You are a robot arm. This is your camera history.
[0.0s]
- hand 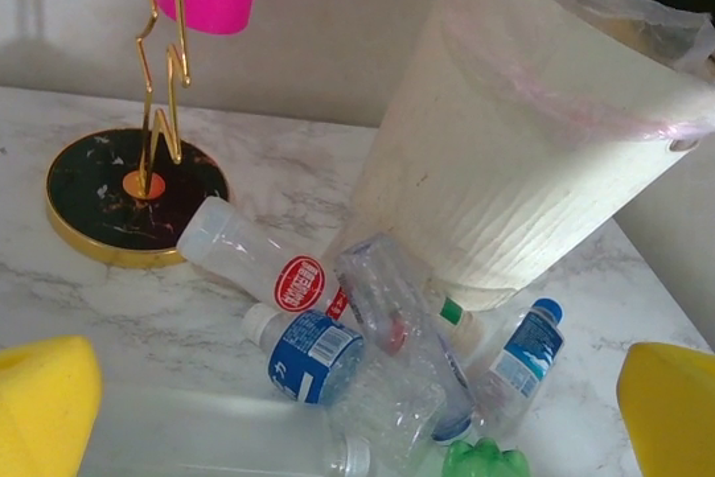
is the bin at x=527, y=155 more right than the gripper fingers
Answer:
yes
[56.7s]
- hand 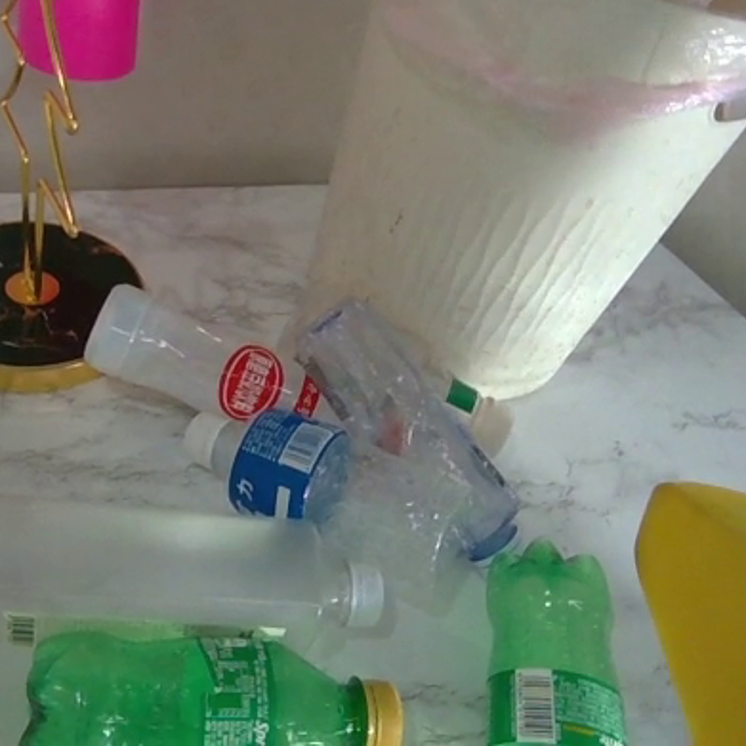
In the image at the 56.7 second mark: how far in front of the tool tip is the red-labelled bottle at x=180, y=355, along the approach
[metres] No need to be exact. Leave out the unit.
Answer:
0.30
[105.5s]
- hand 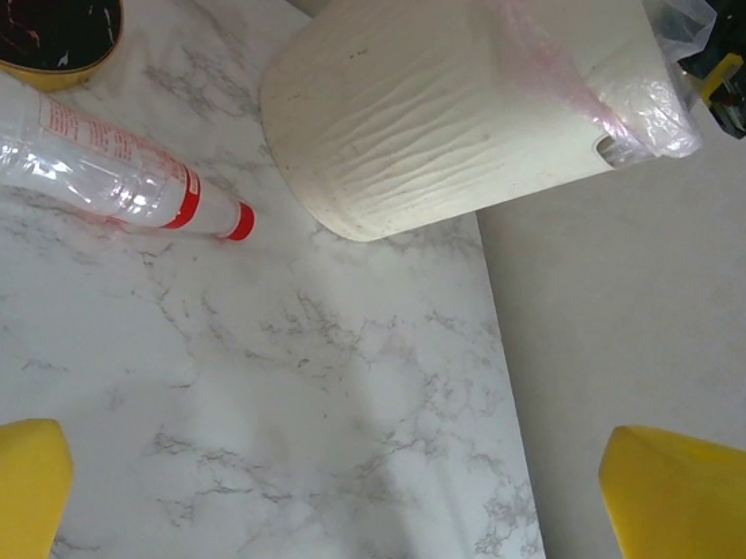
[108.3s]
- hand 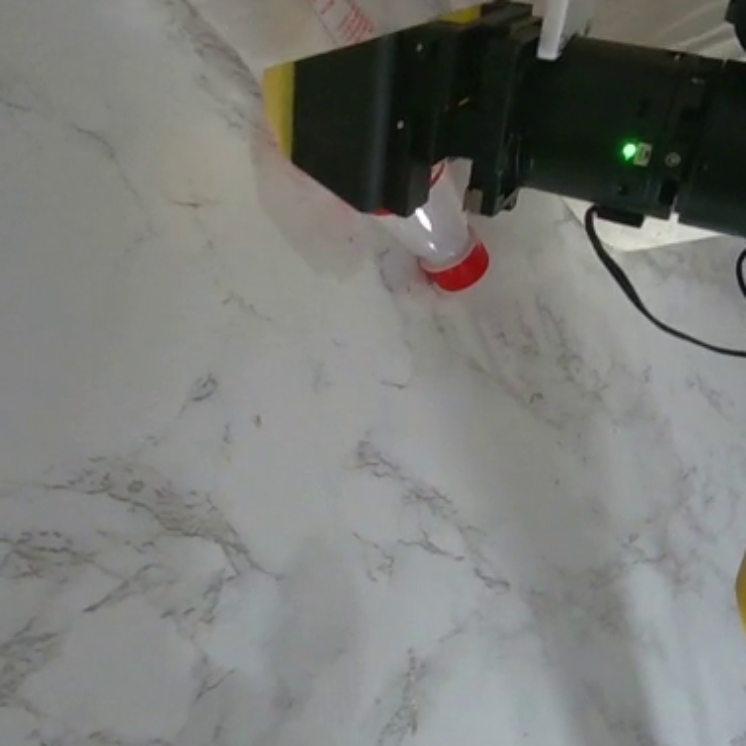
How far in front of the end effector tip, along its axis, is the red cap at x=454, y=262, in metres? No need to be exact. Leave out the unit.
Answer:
0.27
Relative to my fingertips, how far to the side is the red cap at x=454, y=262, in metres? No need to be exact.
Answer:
right: 0.05
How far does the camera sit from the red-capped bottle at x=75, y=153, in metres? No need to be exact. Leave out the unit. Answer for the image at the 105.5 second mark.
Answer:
0.28
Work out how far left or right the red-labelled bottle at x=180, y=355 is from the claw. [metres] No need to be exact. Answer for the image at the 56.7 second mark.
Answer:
left: 0.06
